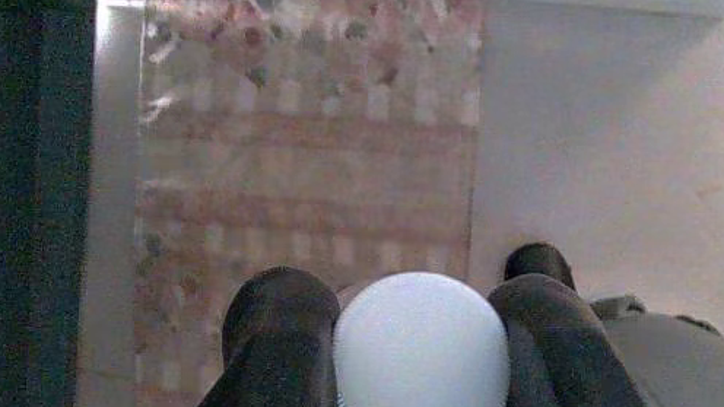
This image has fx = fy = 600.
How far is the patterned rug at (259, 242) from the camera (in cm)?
70.8
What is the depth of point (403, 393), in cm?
8.7
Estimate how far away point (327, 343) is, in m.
0.081
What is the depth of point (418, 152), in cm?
64.5
